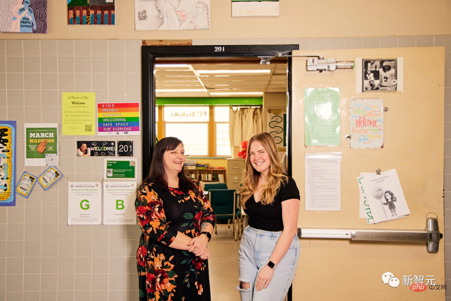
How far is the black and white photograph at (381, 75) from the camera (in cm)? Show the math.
Edges: (362, 75), (397, 75)
True span ~ 24.9 cm
Span in pixels = 397 - 362 = 35 px
Focal length ~ 300 px
Depth = focal length * true span / span in pixels = 300 * 24.9 / 35 = 213.4 cm
